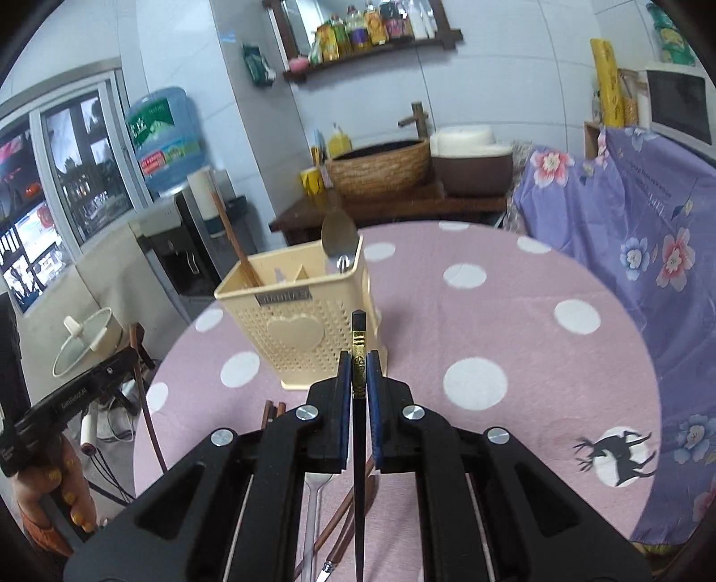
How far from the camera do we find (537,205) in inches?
23.42

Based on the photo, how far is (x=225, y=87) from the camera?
0.703 meters

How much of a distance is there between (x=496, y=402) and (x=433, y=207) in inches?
24.07

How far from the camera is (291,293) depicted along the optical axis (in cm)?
22.5

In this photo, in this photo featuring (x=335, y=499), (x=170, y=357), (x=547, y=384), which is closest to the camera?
(x=335, y=499)

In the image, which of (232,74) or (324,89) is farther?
(324,89)

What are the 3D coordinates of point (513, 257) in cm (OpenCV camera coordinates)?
(27.5, -5.7, 43.0)

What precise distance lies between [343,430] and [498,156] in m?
0.725

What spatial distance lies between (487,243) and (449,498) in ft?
1.695

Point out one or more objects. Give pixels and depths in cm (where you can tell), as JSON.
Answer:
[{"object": "black chopstick", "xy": [358, 340]}, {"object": "holder", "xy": [300, 331], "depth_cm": 25.3}]

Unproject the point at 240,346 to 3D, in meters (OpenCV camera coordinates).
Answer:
(-0.194, 0.094, 0.420)

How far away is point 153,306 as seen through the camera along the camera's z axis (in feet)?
3.066

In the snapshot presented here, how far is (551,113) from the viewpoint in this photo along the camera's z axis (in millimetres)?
750

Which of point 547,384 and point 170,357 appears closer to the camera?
point 547,384

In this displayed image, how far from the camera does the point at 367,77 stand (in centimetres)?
91.1

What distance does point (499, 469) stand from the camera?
0.163ft

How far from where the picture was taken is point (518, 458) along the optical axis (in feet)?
0.172

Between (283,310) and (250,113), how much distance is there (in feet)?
3.106
